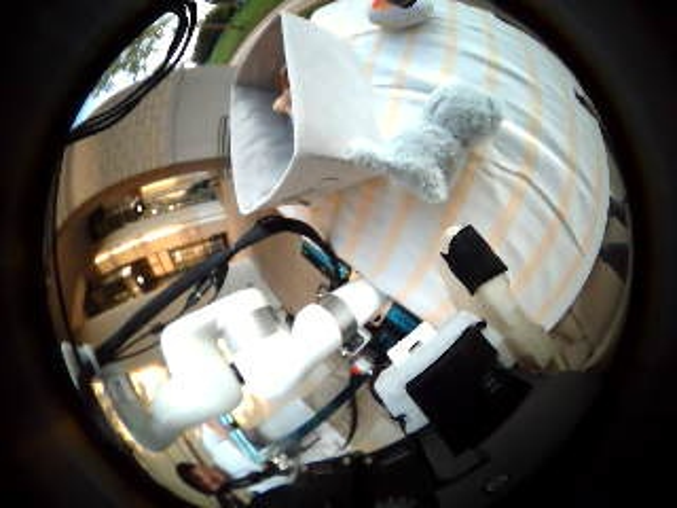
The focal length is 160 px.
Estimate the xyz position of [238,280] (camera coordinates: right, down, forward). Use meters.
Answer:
(-2.334, 0.734, 3.437)

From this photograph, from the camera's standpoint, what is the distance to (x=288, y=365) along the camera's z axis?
0.614ft

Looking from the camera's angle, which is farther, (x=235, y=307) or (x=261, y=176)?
(x=261, y=176)

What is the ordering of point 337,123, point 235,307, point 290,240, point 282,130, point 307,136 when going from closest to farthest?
point 307,136
point 337,123
point 235,307
point 282,130
point 290,240

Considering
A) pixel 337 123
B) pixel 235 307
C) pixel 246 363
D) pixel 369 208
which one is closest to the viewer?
pixel 337 123

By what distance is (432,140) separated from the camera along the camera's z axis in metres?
0.112

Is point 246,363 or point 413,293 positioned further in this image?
point 413,293

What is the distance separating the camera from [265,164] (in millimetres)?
300

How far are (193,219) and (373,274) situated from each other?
6446 mm

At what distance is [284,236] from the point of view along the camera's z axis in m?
2.196

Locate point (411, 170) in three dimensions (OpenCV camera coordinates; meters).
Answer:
(0.067, -0.071, 0.128)

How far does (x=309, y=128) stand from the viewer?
11.1 centimetres

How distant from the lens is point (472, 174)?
14.5 centimetres

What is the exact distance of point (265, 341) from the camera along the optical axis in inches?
8.01

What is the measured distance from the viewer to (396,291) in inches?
10.66

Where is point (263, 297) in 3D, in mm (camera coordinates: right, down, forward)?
(-125, 82, 256)

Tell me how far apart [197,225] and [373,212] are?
6444 mm

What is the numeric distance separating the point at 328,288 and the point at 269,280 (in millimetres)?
3087

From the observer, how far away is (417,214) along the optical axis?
0.212 m

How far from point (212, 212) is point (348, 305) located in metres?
6.403

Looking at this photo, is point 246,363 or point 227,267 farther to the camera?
point 227,267

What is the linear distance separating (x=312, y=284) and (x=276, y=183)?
1.825 metres

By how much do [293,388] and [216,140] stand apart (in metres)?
1.531
